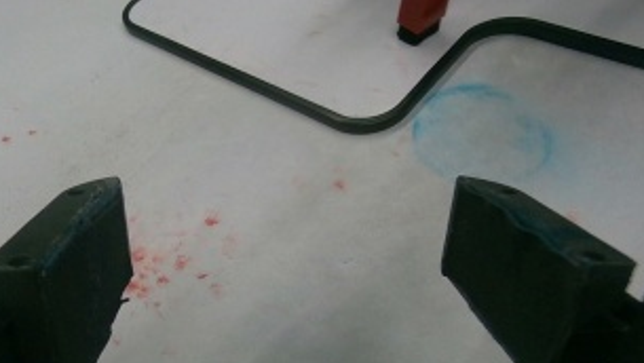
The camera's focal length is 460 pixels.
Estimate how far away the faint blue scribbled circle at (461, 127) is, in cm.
15.0
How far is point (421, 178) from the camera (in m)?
0.153
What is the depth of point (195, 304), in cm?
14.1
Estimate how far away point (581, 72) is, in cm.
16.6
